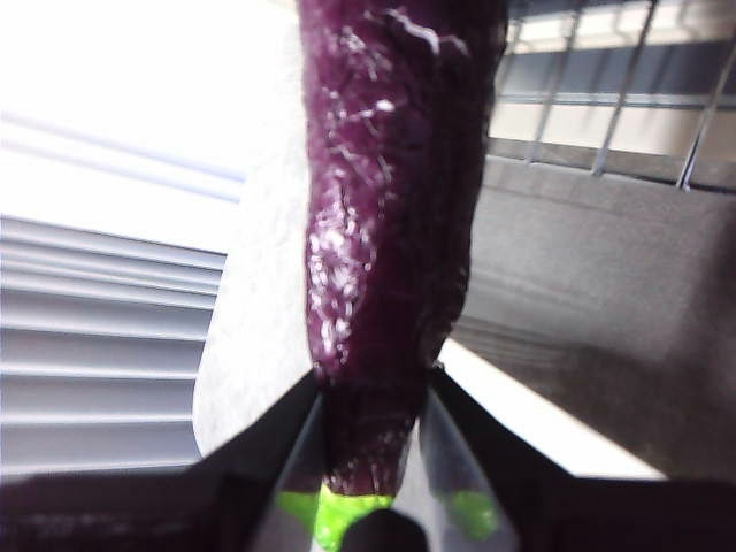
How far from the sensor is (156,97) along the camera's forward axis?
1064mm

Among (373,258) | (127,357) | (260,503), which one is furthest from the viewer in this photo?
(127,357)

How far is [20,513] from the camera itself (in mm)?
53

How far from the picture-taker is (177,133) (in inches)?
43.94

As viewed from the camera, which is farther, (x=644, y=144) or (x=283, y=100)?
(x=283, y=100)

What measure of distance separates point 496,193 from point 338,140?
19.9 centimetres

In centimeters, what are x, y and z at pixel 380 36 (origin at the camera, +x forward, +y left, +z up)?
(8.1, 0.0, 3.7)

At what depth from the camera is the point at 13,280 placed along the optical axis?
1100 mm

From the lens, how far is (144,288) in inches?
48.12

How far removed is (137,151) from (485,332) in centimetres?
104.6

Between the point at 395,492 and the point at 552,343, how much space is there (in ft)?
0.44

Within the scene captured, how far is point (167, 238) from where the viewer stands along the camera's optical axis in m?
1.20

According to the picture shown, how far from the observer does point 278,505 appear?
8.2 centimetres

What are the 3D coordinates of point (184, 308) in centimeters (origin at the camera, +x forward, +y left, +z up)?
(129.6, 48.0, -8.7)

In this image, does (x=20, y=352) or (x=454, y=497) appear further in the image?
(x=20, y=352)

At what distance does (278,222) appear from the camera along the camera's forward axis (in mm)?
515

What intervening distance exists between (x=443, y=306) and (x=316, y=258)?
0.087 feet

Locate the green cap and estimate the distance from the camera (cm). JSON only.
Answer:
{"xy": [335, 511], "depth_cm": 12.0}
